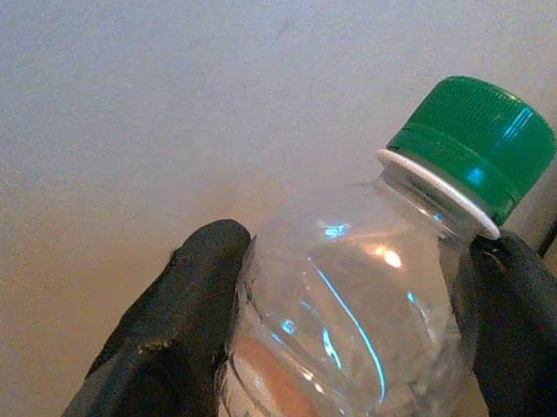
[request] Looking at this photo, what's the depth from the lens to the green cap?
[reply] 0.07 m
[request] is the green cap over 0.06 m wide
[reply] No
